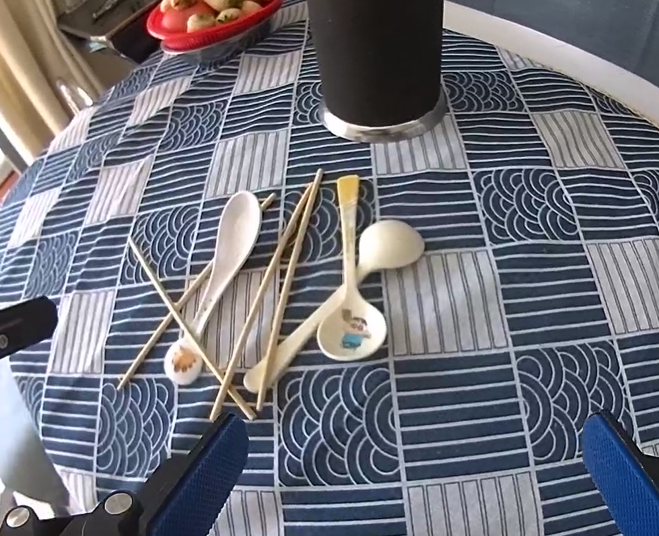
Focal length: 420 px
The camera is separated from the point at x=374, y=466 by 8.5 inches.
The distance between the camera and the point at x=525, y=90 comes out to 13.9 inches.
Looking through the camera, the point at x=618, y=62 is about 13.6 inches away.
In the comparison between the point at x=77, y=493 and the point at x=119, y=137, the closer to the camera is the point at x=77, y=493.
The 3D distance between the point at x=374, y=466 and the point at x=525, y=90 comes to 14.3 inches.
The distance between the camera and the point at x=584, y=10 comes out to 13.1 inches.
